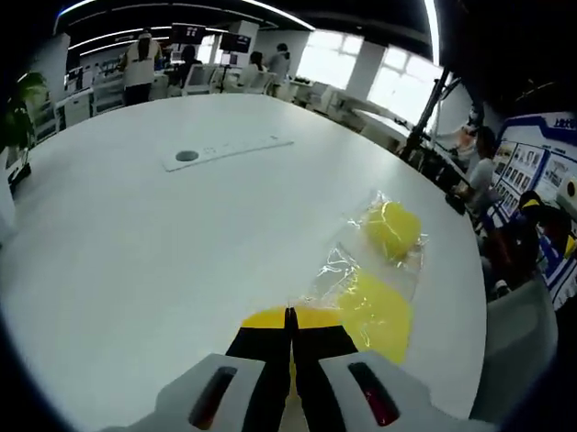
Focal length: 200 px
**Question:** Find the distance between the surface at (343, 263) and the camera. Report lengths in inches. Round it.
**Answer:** about 8 inches

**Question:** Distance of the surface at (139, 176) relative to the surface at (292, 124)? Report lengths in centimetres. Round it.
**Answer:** about 48 centimetres

